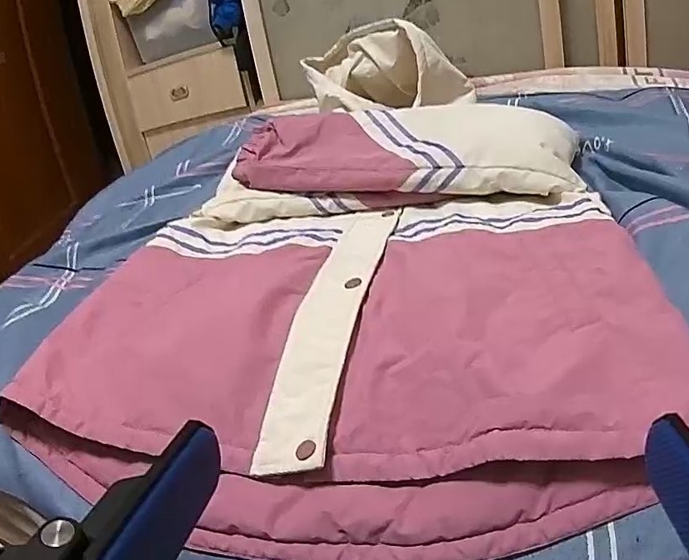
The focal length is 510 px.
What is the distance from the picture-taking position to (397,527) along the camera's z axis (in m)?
0.273

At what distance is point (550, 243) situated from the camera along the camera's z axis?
0.418m

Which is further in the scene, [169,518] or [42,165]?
[42,165]

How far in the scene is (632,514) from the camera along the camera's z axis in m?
0.239

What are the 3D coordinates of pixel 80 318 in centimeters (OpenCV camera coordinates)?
(-26.9, 3.8, 46.9)

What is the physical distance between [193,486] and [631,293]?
1.095 ft

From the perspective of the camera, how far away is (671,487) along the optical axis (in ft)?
0.280

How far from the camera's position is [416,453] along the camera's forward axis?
0.293m

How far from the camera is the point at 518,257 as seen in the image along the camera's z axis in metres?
0.410

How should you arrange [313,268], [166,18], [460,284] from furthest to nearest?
1. [166,18]
2. [313,268]
3. [460,284]

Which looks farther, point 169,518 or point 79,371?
point 79,371

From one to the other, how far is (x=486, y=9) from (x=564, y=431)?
1.175 meters

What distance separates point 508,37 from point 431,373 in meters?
1.117

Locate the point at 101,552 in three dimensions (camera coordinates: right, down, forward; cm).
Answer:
(-4.2, 4.4, 6.9)

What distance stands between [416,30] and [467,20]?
575mm

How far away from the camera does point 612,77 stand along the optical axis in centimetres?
98.7

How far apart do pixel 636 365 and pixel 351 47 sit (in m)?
0.722

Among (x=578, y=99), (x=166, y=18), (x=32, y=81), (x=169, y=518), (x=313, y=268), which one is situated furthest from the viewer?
(x=32, y=81)

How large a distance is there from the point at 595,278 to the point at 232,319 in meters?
0.297

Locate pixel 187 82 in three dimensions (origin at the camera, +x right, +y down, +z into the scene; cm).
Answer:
(-51.7, -61.4, 149.9)

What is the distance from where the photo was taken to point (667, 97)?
30.76 inches

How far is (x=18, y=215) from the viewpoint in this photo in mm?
1953

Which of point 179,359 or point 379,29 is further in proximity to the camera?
point 379,29
